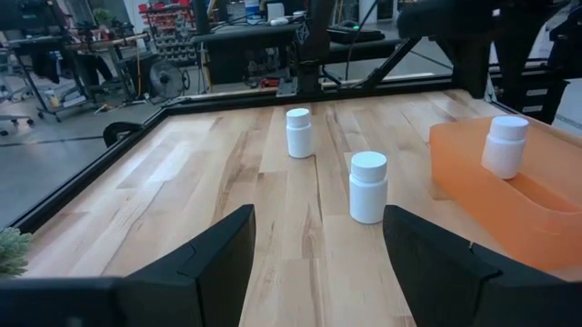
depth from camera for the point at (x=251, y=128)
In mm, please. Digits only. 572
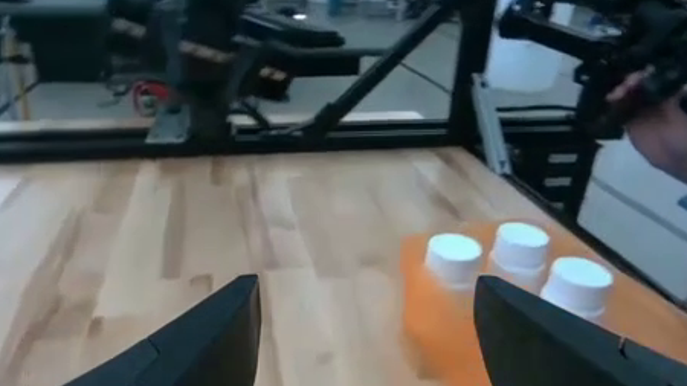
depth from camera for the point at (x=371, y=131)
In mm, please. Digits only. 759
